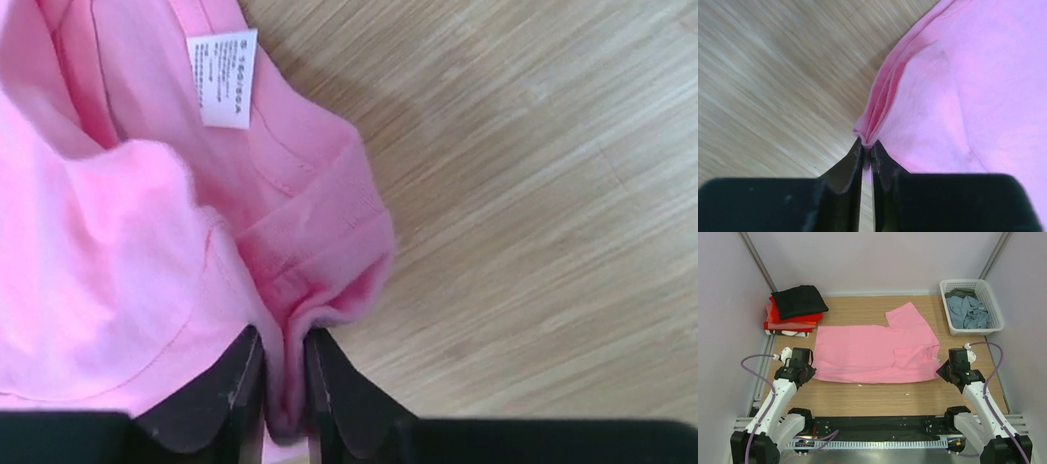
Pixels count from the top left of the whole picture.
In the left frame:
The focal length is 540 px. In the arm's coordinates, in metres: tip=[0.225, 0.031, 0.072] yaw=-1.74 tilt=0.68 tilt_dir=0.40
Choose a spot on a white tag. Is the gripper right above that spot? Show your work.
White tag: pixel (223, 78)
Where the gripper would land: (283, 337)
Error right in the image ~ -0.049 m
Error up in the image ~ 0.071 m
Image right, in the arm's axes = (cos(yaw), sin(yaw)) = (cos(-1.74), sin(-1.74)) = (-0.168, -0.986)
Image up, in the arm's axes = (-sin(yaw), cos(yaw)) = (0.986, -0.168)
Move = error right * image right + error up * image up = -0.049 * (-0.168, -0.986) + 0.071 * (0.986, -0.168) = (0.078, 0.036) m
Target = tip + move = (0.225, 0.031) + (0.078, 0.036) = (0.303, 0.067) m
Length of the move = sqrt(0.078**2 + 0.036**2) = 0.086 m
Lined up (within 0.02 m)? 0.086 >= 0.02, so no
